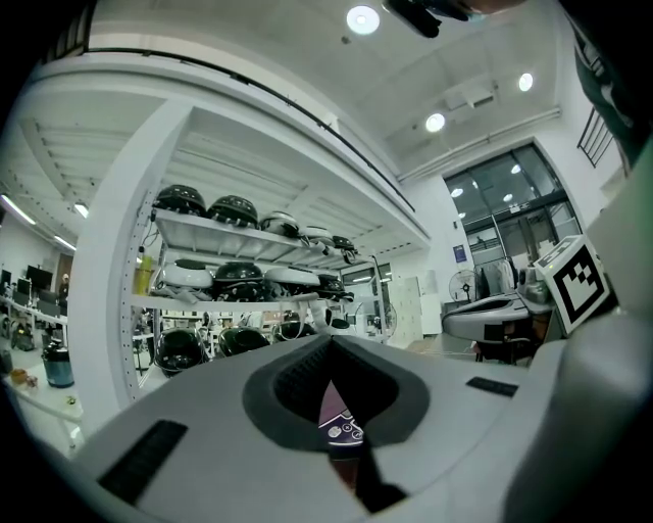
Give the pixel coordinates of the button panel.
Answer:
(342, 424)

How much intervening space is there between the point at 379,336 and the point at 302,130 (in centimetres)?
216.5

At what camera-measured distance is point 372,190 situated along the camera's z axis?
1985mm

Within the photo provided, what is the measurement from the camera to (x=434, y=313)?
11.511 feet

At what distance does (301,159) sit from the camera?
1252mm

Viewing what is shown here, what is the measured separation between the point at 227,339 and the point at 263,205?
76.09 inches

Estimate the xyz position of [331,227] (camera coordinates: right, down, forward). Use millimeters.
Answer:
(59, -629, 3105)

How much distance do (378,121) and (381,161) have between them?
3.851 feet

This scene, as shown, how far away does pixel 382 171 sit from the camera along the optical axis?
151.81 inches

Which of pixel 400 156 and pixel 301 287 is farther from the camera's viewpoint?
pixel 400 156

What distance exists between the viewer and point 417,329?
12.080 feet

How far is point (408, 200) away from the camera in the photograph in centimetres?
467.5

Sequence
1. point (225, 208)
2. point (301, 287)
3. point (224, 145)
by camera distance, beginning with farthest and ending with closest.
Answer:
1. point (224, 145)
2. point (301, 287)
3. point (225, 208)

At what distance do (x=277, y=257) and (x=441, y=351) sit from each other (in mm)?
3129

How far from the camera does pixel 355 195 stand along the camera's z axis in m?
1.827

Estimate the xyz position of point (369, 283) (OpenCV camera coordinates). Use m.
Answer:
(1.561, 0.951, 5.645)

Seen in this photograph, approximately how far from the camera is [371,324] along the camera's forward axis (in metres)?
4.779

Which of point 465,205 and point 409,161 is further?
point 409,161
